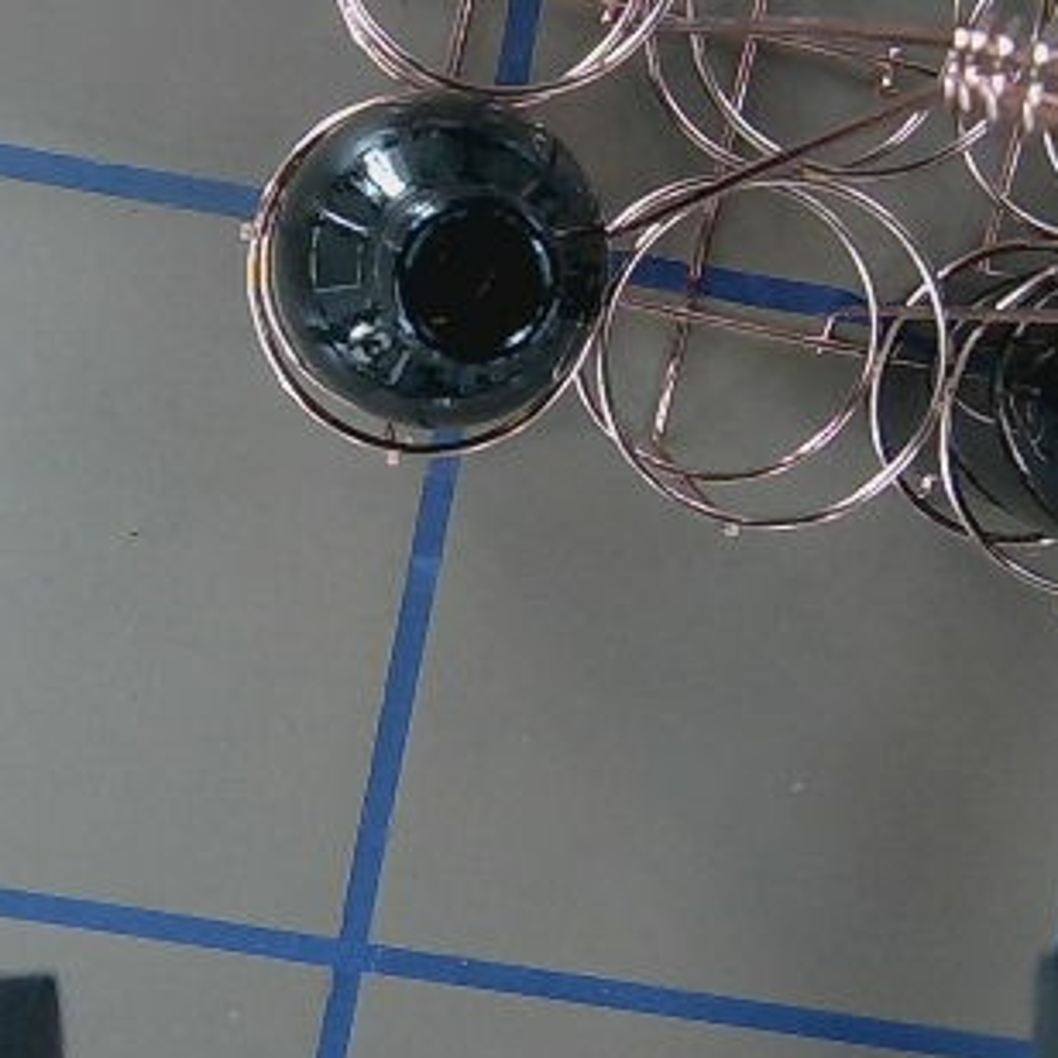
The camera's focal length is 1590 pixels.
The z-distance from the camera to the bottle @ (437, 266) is 9.4in.
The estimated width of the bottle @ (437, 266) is 2.7in.
